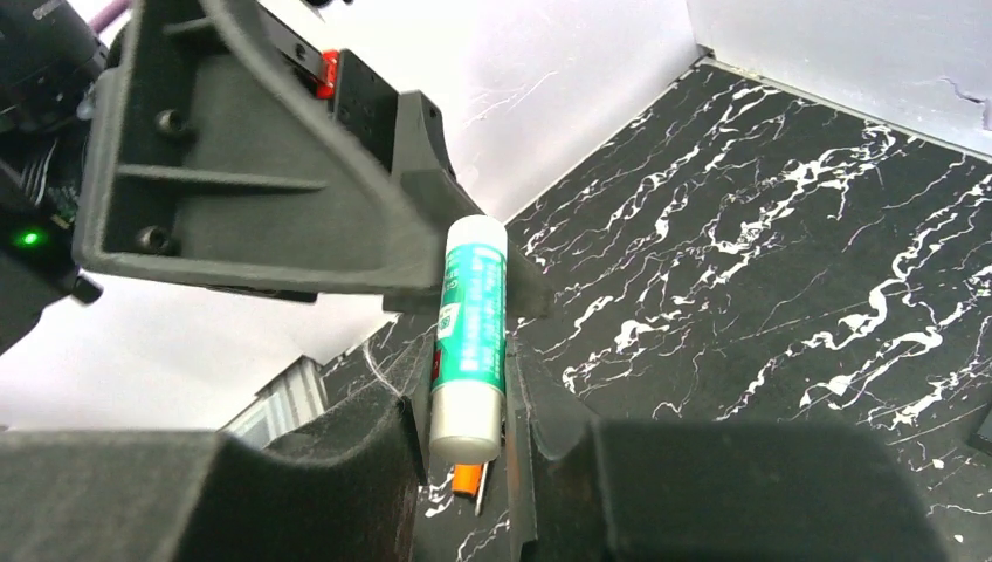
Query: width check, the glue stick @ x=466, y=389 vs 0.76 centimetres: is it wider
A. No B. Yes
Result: B. Yes
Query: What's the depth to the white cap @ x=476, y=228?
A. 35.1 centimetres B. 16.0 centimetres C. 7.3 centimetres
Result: B. 16.0 centimetres
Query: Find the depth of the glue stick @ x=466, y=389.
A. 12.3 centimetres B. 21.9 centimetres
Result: A. 12.3 centimetres
